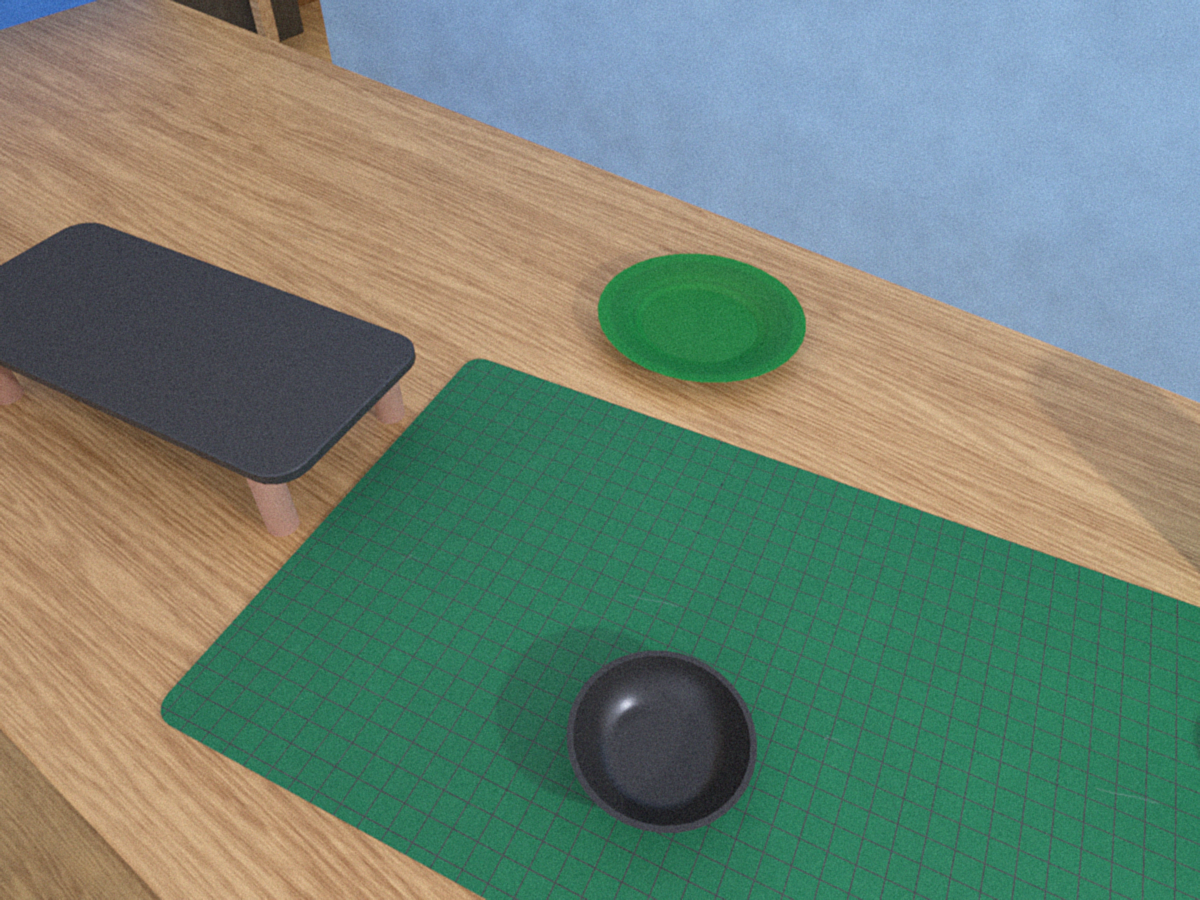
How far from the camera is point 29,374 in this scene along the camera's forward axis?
1.621 feet

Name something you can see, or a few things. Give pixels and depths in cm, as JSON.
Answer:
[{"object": "bowl", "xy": [661, 741], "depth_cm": 41.0}]

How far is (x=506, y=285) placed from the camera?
667 mm

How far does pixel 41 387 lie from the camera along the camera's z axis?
57.4 cm

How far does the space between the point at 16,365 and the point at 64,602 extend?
144mm

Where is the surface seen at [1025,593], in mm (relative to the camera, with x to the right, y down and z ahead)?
(238, 80, 480)

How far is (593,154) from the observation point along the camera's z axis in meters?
1.166

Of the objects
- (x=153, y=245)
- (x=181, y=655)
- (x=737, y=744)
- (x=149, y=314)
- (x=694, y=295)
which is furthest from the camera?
(x=694, y=295)

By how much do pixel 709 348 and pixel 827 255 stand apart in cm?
49.6

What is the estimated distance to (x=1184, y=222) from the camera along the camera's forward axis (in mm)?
792

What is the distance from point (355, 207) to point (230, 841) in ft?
1.726

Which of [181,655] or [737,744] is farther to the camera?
[181,655]

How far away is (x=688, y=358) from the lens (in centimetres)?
60.7

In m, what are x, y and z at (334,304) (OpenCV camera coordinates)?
(-0.200, -0.110, 0.645)

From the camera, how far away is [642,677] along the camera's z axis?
42.1 cm

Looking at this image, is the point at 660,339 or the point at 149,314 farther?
the point at 660,339

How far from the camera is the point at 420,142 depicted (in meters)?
0.820

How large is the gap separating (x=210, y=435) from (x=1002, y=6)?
0.766m
